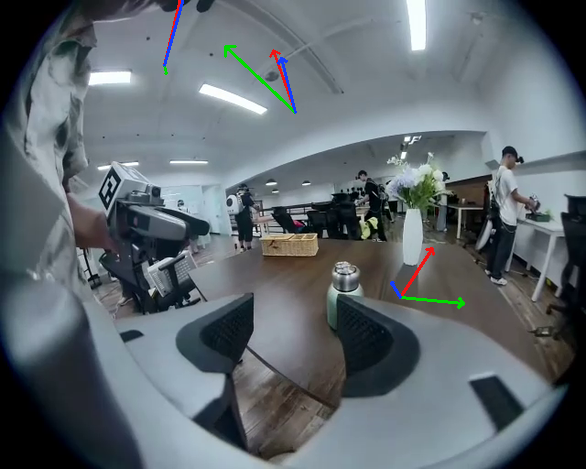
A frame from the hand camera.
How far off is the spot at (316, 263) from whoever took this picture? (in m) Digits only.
0.59
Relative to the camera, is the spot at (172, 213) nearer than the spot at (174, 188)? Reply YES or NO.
YES
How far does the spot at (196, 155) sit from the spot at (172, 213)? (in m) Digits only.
5.79
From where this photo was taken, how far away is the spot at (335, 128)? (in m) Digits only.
2.46
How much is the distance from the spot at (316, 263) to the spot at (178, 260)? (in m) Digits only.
1.09
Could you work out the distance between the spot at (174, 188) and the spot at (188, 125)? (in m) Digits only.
2.37
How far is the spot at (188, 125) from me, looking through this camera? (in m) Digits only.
2.68
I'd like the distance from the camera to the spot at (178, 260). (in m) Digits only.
0.91
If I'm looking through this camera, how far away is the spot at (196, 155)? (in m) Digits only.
4.01
